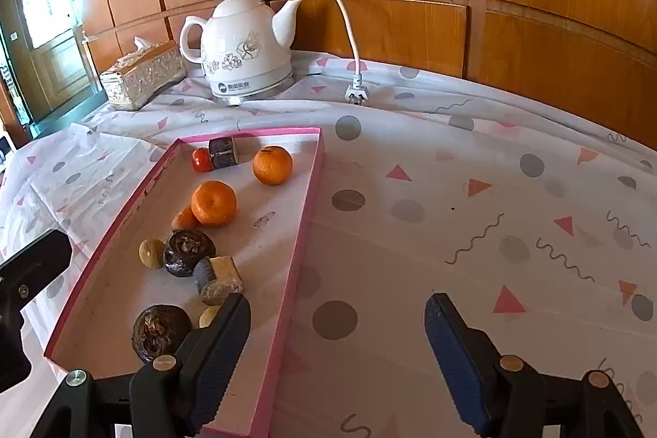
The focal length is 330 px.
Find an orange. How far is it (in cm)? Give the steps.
Pixel: (271, 162)
Endpoints: (253, 165), (292, 165)
Size in pixels = 292 - 253 = 39 px
True size ≈ 3.9 cm
Depth = focal length * true size / size in pixels = 330 * 3.9 / 39 = 33.0 cm
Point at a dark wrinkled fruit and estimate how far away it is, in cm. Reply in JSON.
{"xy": [163, 326], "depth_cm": 18.6}
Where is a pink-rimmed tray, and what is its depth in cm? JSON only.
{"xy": [265, 238], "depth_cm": 27.5}
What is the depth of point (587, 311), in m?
0.202
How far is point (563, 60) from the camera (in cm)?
34.6
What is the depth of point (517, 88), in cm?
41.7
